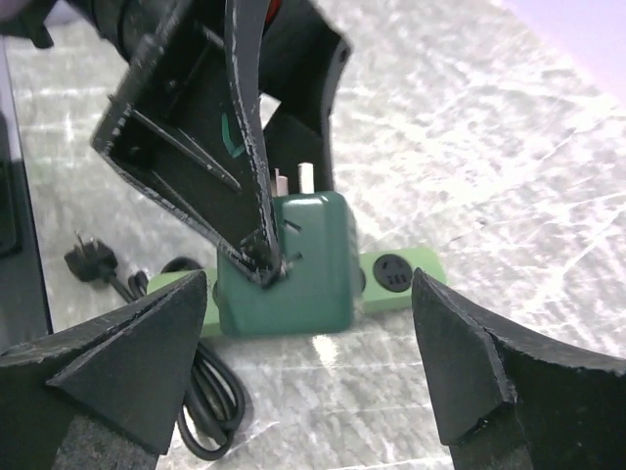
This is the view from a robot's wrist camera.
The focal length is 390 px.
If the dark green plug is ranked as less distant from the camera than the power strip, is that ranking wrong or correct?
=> correct
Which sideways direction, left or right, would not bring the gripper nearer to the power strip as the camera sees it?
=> left
